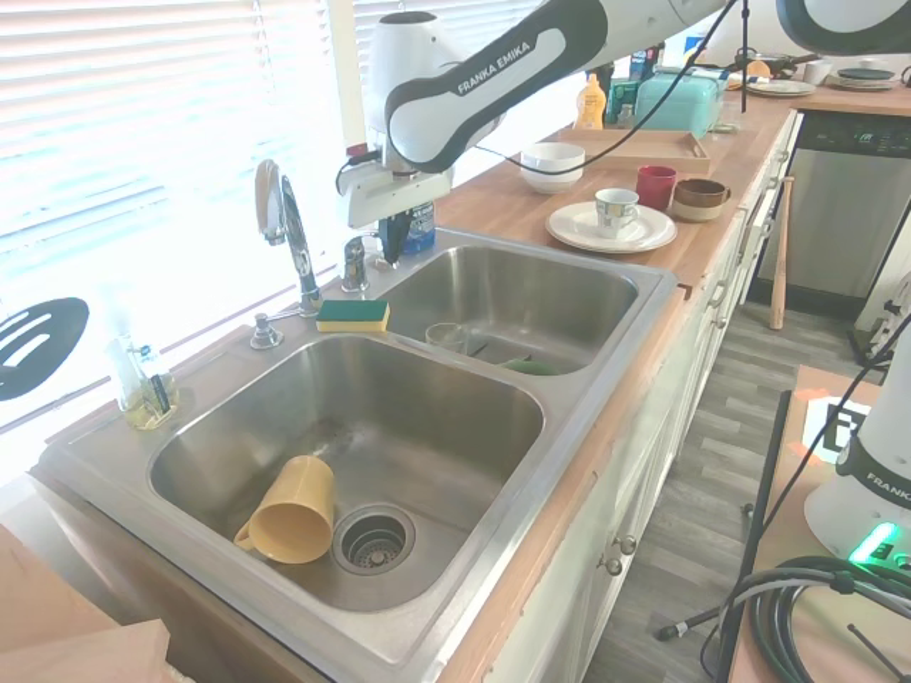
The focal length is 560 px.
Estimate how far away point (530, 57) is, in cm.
53.0
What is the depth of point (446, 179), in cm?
84.6
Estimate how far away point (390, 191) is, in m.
0.779
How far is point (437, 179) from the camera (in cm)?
83.3
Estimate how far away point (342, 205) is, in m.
0.748
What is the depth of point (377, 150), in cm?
73.6
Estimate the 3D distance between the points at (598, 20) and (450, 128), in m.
0.171
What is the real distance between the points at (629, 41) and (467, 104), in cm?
16.3
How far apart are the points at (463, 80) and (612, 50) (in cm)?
14.4
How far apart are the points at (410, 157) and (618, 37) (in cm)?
23.7
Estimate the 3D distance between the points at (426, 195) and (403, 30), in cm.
24.0
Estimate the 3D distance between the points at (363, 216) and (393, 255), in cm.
11.3
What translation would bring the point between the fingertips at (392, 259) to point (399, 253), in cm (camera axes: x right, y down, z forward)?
1.3, -0.7, -1.3
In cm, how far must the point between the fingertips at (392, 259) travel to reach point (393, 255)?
2.2
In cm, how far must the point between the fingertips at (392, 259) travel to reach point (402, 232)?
5.6
